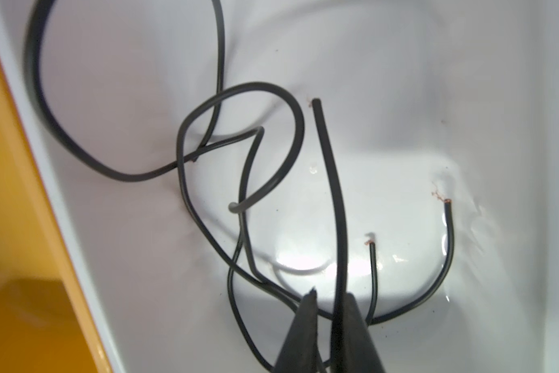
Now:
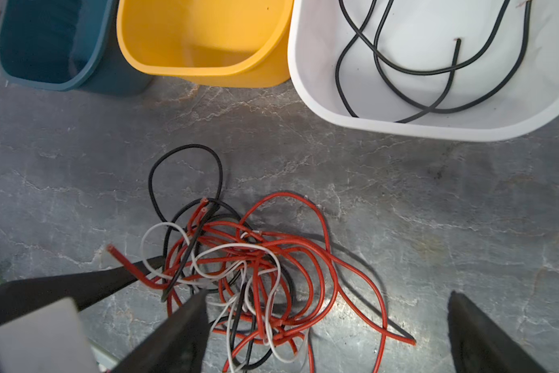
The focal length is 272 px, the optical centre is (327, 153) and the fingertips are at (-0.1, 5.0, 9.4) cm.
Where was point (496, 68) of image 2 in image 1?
[424, 262]
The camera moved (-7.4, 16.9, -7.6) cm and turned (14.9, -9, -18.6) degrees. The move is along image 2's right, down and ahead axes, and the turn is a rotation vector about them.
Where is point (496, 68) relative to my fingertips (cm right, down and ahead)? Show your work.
Same point in image 1: (424, 262)
Lens distortion: small
Without the rotation = (424, 262) rotated by (-14.9, 9, 18.6) degrees = (433, 409)
Parallax in y = 409 - 68 = 341 px
Pixels from centre = 409 - 153 = 256 px
Depth = (focal length * move down - pixels from centre * move ahead) / parallax = (272 * 16.9 - 256 * (-7.6)) / 341 = (4596.8 - (-1945.6)) / 341 = 6542.4 / 341 = 19.2 cm
Right of the camera ~ 12.0 cm
Down from the camera ~ -5.6 cm
Offset = (right, down, depth) - fingertips = (12.0, -5.6, 19.2) - (-0.1, 5.0, 9.4) = (12.1, -10.6, 9.8) cm
Between the fingers? no
